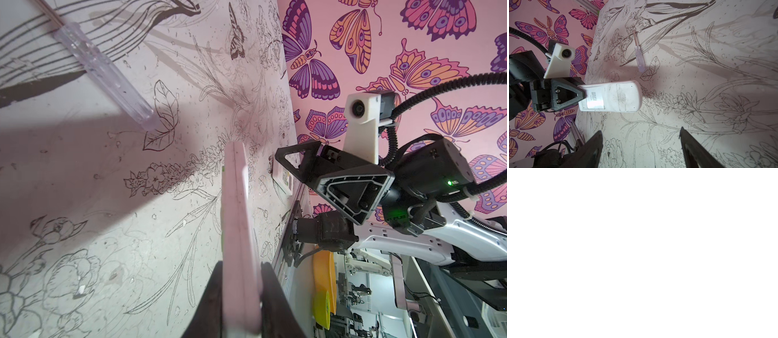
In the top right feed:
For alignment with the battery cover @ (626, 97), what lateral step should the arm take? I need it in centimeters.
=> 2.3 centimeters to the left
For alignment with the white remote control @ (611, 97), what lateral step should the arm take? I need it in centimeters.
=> 5.5 centimeters to the left
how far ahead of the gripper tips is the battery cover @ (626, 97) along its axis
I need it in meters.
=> 0.078 meters
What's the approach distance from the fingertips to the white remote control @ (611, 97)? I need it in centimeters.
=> 8.7 centimeters
